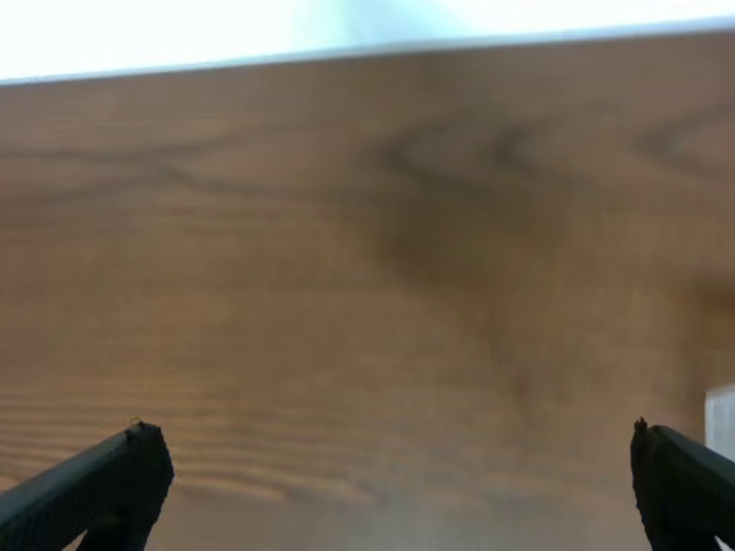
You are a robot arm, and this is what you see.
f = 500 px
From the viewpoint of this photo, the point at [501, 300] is 35.0 cm away.
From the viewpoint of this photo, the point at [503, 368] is 33.6 cm away.
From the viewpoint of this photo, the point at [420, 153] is 39.5 cm away.
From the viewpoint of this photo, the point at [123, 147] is 44.7 cm away.
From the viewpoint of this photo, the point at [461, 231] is 37.1 cm away.
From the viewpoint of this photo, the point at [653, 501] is 8.4 cm away.
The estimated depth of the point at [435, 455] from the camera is 32.7 cm.
